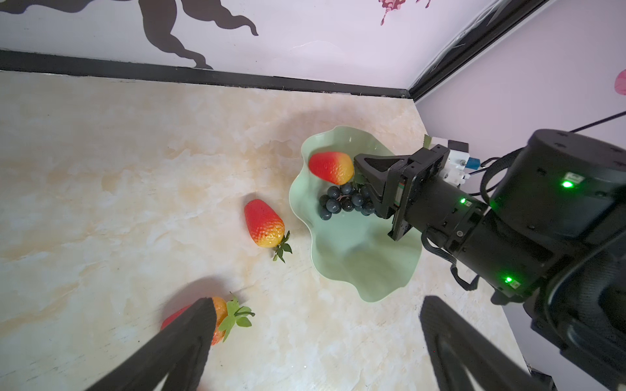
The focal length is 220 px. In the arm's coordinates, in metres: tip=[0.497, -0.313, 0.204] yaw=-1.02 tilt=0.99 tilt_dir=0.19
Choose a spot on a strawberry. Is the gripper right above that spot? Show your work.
Strawberry: pixel (330, 167)
Going straight down, the gripper lands at: (237, 301)
Gap right in the image ≈ 0.090 m
Gap up in the image ≈ 0.148 m
Image right, in the arm's axes = (cos(yaw), sin(yaw)) = (cos(-1.02), sin(-1.02)) = (0.523, -0.852)
Image up, in the arm's axes = (-sin(yaw), cos(yaw)) = (0.852, 0.523)
Move = gap right * image right + gap up * image up = 0.090 * (0.523, -0.852) + 0.148 * (0.852, 0.523) = (0.173, 0.001) m
New position = tip + move = (0.497, -0.313) + (0.173, 0.001) = (0.670, -0.312) m
Distance to move = sqrt(0.173^2 + 0.001^2) = 0.173 m
Lined up (within 0.02 m)? 0.173 >= 0.02, so no
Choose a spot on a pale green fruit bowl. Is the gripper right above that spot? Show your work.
Pale green fruit bowl: pixel (355, 257)
Going straight down, the gripper lands at: (237, 301)
Gap right in the image ≈ 0.168 m
Gap up in the image ≈ 0.052 m
Image right, in the arm's axes = (cos(yaw), sin(yaw)) = (cos(-1.02), sin(-1.02)) = (0.523, -0.852)
Image up, in the arm's axes = (-sin(yaw), cos(yaw)) = (0.852, 0.523)
Move = gap right * image right + gap up * image up = 0.168 * (0.523, -0.852) + 0.052 * (0.852, 0.523) = (0.132, -0.116) m
New position = tip + move = (0.497, -0.313) + (0.132, -0.116) = (0.629, -0.429) m
Distance to move = sqrt(0.132^2 + (-0.116)^2) = 0.176 m
Lined up (within 0.02 m)? 0.176 >= 0.02, so no
